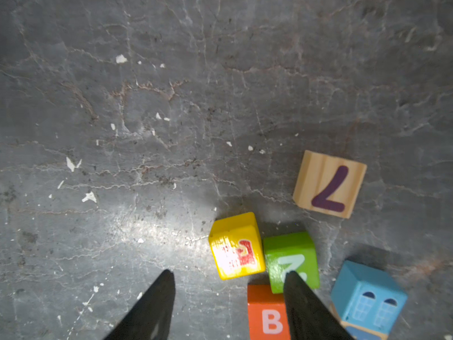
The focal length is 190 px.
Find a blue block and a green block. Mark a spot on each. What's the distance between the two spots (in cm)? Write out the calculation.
Blue block: at (369, 298), depth ≈ 11.1 cm
Green block: at (290, 250), depth ≈ 11.4 cm
Gap across the image ≈ 5.2 cm
Depth gap = 11.4 − 11.1 = 0.3 cm
Straight-line distance = √(gap across the image² + depth gap²) = √(5.2² + 0.3²) = 5.2 cm
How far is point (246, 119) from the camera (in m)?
0.115
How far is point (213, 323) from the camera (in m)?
0.148
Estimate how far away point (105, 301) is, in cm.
15.4
